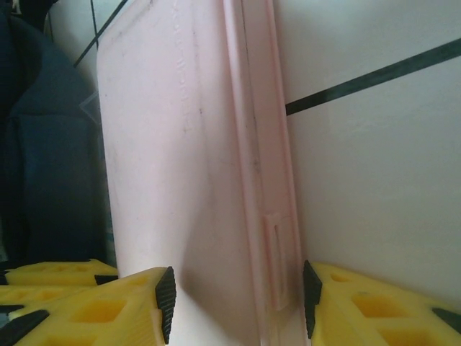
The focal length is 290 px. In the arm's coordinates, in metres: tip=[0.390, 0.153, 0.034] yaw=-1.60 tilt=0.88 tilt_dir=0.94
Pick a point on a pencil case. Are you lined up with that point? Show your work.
Pencil case: at (180, 144)
Spot straight below the gripper: (236, 281)
Gap right in the image ≈ -0.011 m
Gap up in the image ≈ 0.046 m
Image right, in the arm's axes = (cos(yaw), sin(yaw)) = (cos(-1.60), sin(-1.60)) = (-0.029, -1.000)
Image up, in the arm's axes = (-sin(yaw), cos(yaw)) = (1.000, -0.029)
Move = gap right × image right + gap up × image up = -0.011 × (-0.029, -1.000) + 0.046 × (1.000, -0.029) = (0.046, 0.010) m
Goal = tip + move = (0.390, 0.153) + (0.046, 0.010) = (0.436, 0.163) m
Distance to move = √(0.046² + 0.010²) = 0.047 m
Lined up (within 0.02 m)? 0.047 ≥ 0.02, so no
